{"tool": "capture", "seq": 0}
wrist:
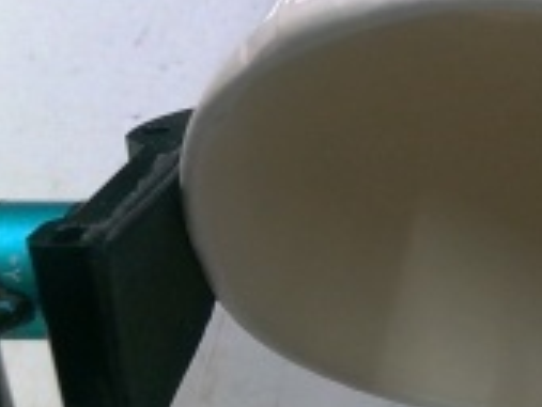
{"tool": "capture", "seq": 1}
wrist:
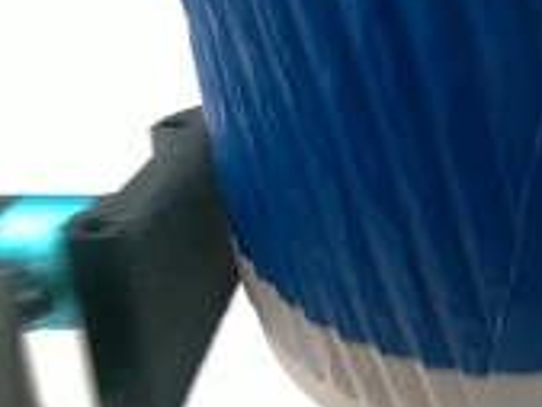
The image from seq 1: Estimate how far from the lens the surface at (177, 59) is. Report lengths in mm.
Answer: about 392 mm
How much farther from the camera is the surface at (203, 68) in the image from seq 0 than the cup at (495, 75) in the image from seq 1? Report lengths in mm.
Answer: 253 mm
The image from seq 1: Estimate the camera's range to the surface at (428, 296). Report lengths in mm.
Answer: about 74 mm
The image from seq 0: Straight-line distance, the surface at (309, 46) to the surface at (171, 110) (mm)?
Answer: about 234 mm
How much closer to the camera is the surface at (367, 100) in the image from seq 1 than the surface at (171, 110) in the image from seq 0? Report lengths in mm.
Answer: 233 mm
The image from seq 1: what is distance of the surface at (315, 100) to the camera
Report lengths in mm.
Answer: about 65 mm
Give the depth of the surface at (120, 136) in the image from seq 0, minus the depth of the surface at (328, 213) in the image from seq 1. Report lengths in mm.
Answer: 213 mm
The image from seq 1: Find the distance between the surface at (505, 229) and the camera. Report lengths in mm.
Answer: about 64 mm
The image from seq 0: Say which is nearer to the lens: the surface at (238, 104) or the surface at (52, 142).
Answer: the surface at (238, 104)
